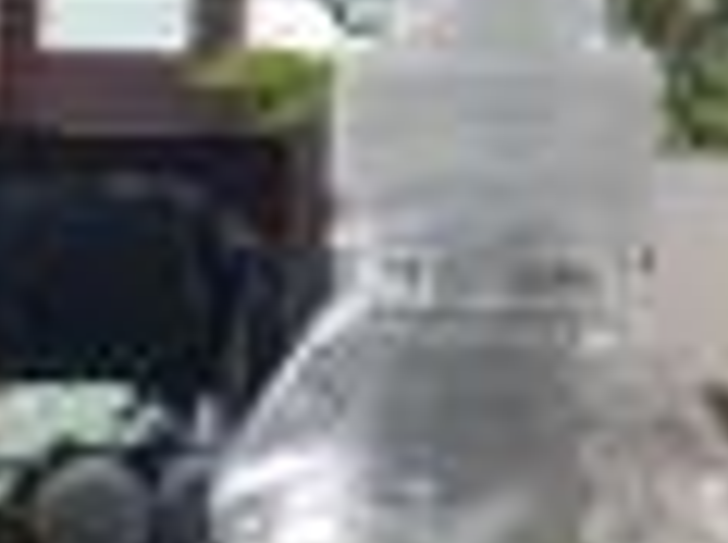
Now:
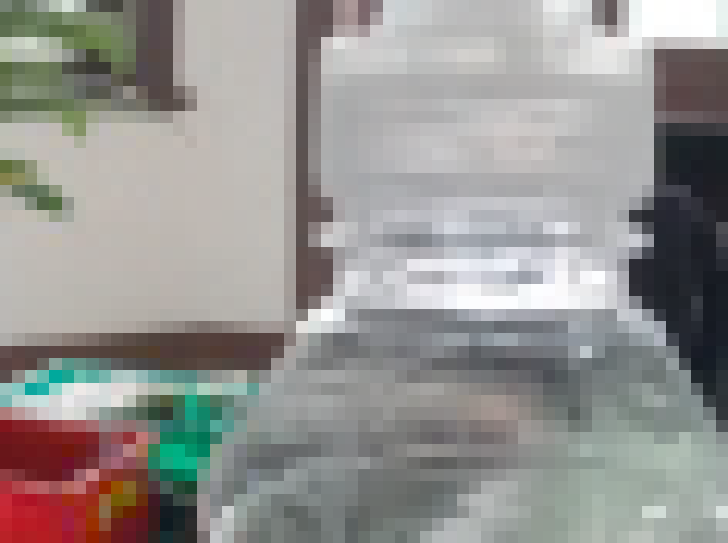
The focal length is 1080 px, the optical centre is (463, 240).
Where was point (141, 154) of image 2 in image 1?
out of view
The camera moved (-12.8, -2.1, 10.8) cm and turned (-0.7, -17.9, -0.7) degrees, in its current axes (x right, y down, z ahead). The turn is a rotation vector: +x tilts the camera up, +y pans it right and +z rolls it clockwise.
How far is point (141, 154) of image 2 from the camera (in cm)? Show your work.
In image 1: out of view, so can't triangulate
Estimated depth ≈ 347.9 cm
